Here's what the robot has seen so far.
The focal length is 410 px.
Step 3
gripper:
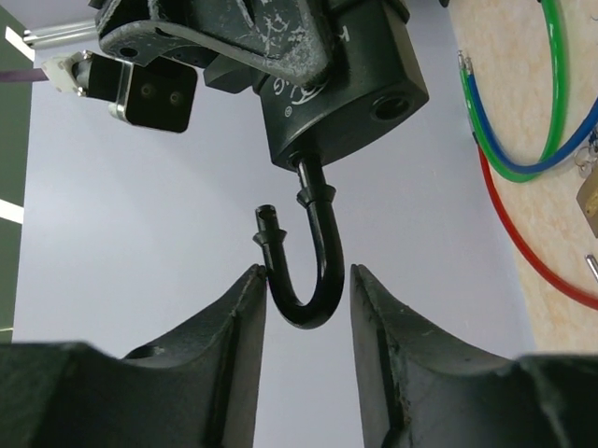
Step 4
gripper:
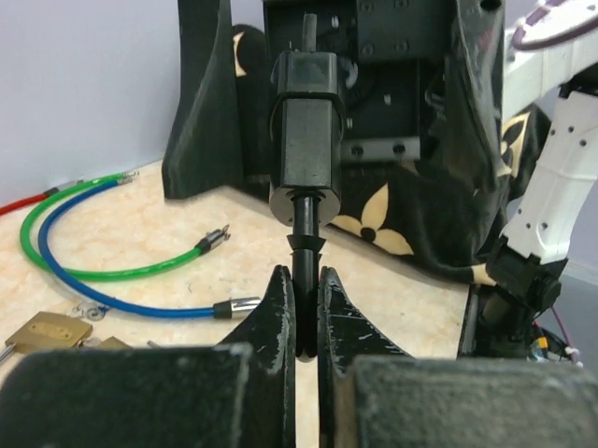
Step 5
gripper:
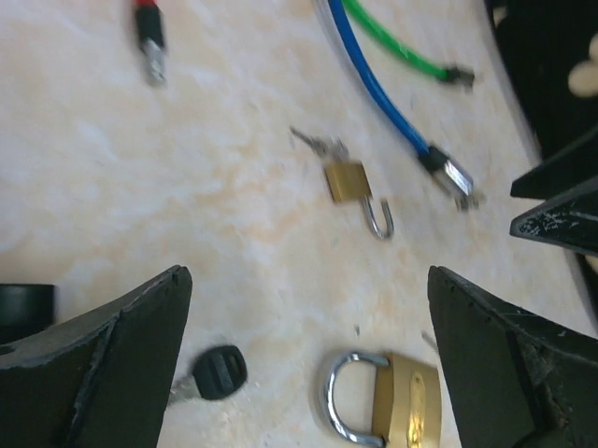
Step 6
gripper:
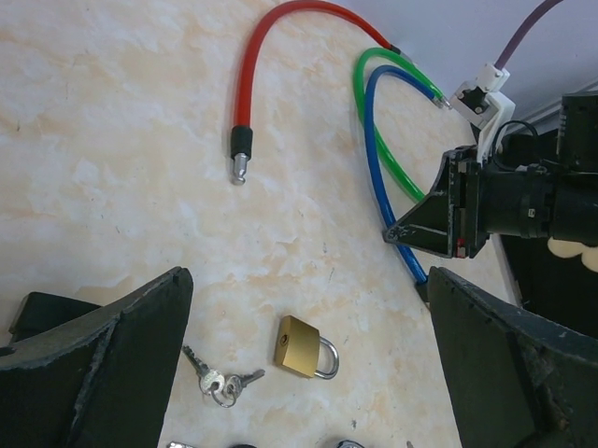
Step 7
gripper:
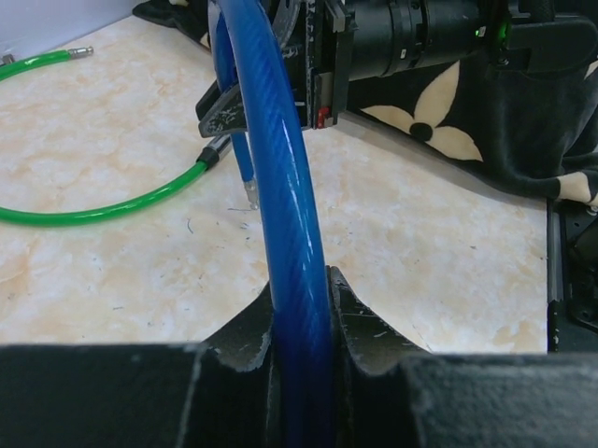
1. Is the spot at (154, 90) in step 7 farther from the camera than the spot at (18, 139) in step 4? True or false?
False.
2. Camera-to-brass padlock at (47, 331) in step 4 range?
44.6 centimeters.
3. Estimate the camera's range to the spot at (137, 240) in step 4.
64.5 centimeters.
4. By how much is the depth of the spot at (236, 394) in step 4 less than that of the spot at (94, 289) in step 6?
18.5 centimeters.
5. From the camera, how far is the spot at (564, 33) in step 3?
42.1 centimeters.
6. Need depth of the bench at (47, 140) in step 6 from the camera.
22.9 centimeters.
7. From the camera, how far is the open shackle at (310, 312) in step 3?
12.7 centimeters.
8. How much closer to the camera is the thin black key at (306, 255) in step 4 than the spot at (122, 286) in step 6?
10.1 centimeters.
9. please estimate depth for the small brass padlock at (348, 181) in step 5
31.2 centimeters.
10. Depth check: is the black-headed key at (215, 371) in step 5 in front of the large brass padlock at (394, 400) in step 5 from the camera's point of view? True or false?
True.
